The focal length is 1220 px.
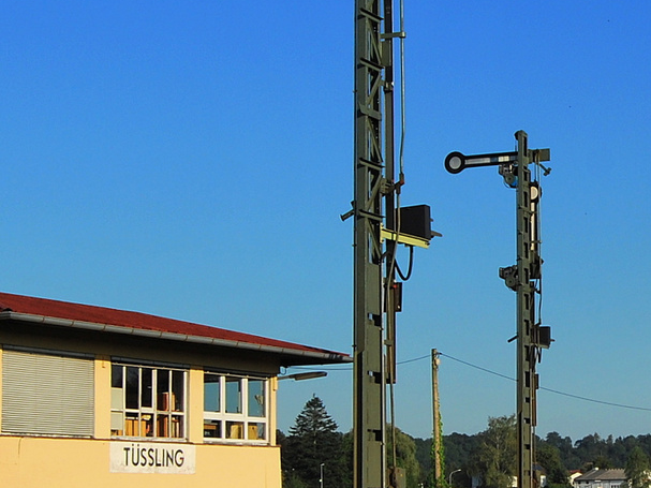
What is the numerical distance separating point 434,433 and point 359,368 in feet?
90.4

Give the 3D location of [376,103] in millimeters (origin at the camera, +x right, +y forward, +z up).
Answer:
(463, 10806, 1217)

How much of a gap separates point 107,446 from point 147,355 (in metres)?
2.12

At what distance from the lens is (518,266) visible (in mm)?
18781

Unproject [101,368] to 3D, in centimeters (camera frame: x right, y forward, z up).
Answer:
(-415, 2365, -237)

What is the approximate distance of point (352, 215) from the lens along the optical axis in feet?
34.0

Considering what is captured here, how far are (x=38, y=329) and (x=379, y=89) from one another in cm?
1335

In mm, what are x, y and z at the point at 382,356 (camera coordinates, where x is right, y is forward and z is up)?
(478, 10221, -945)

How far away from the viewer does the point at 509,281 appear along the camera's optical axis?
18.8 meters

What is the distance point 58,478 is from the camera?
22538 millimetres

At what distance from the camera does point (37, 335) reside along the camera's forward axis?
2266 centimetres

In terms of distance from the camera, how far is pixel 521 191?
18787mm

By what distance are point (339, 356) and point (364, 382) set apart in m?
17.7

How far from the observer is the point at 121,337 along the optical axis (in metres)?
23.9

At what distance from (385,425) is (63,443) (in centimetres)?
1382

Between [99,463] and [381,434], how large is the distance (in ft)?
46.7

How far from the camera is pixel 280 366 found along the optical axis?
28.2m

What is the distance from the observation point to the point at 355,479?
10.0 metres
